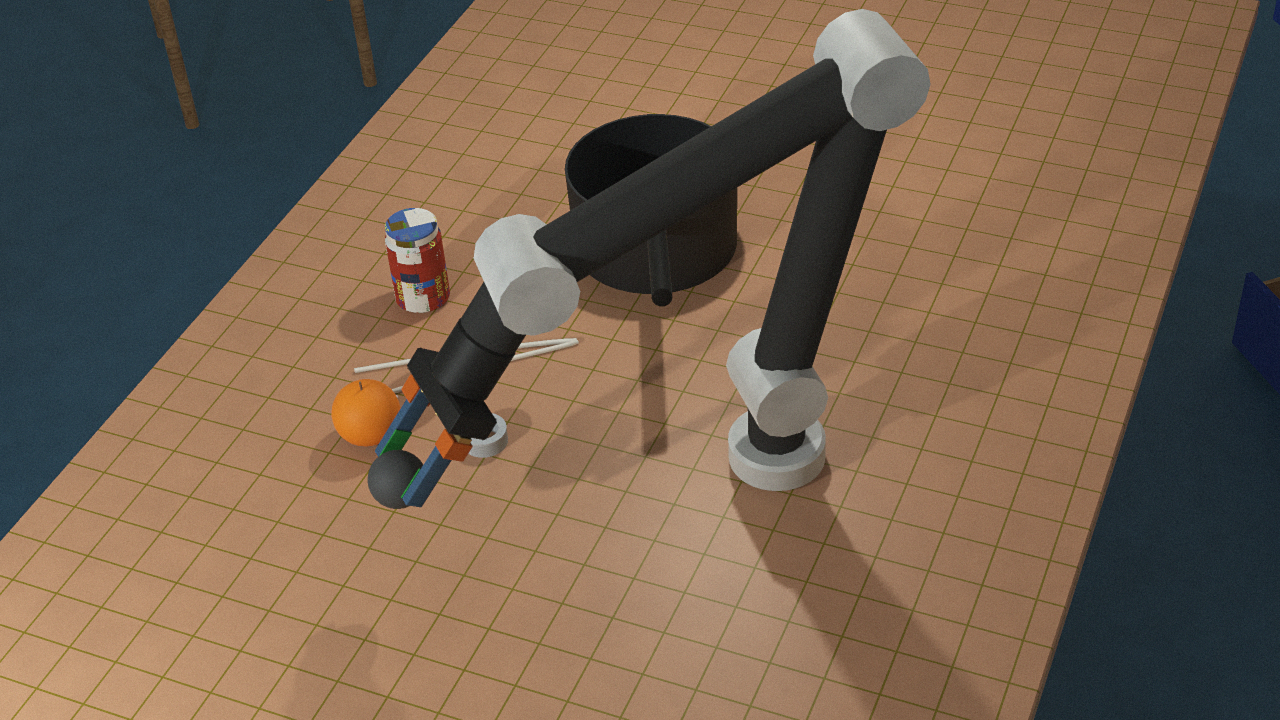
Find the distance between the jar at (416, 260) and the camera. [m] Digits only.
2.12
Relative to the camera, is point (355, 328) nearer than the ball at (392, 477)?
No
Which one's nearer, point (579, 42) or point (1026, 370)?
point (1026, 370)
Which is farther away in this picture, point (954, 99) or point (566, 702)?
point (954, 99)
I want to know how far point (416, 363) is from the camera. [m] Digits only.
1.78
Give me the depth of point (831, 103). [m] Digits only.
1.67
Distance, the jar at (416, 260) to the ball at (392, 477)? [m] Digits only.
0.40
